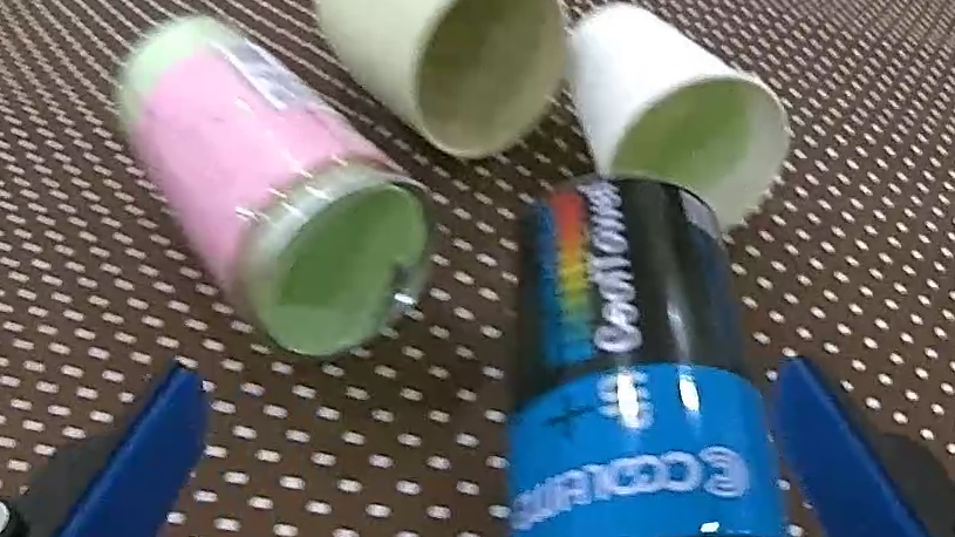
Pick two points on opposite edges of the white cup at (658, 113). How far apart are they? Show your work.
Physical span ≈ 10.0 cm
Edges: (569, 58), (773, 185)
Span in the image = √((773 - 569)² + (185 - 58)²) = 240 px
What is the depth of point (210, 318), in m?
0.246
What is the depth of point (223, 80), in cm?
24.0
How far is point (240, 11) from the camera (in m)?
0.419
